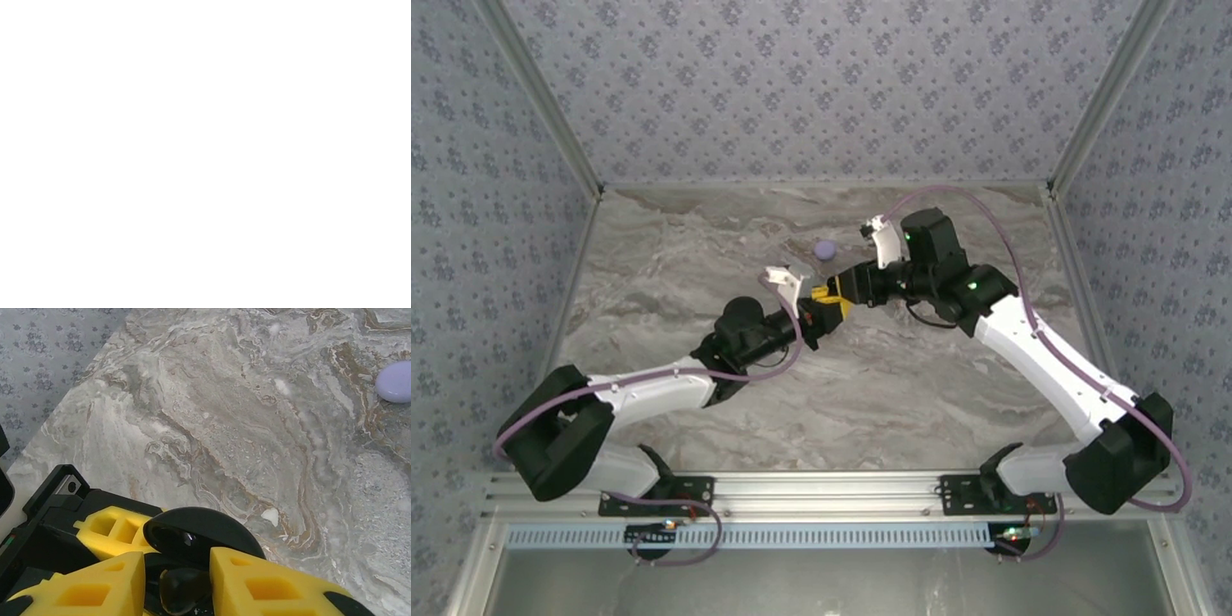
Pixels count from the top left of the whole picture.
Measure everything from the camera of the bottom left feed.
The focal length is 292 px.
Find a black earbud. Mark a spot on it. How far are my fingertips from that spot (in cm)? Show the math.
Where the fingertips would meet: pixel (177, 562), depth: about 9.3 cm
Black earbud: pixel (184, 590), depth: about 9.0 cm
Forward = object depth - fingertip depth = 9.0 - 9.3 = -0.3 cm
Right of the fingertips: about 0.2 cm
Down from the fingertips: about 0.8 cm
Total distance = sqrt(forward^2 + right^2 + down^2) = sqrt((-0.3)^2 + 0.2^2 + 0.8^2) = 0.9 cm
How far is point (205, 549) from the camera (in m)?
0.102
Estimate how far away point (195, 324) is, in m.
0.541
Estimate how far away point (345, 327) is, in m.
0.390
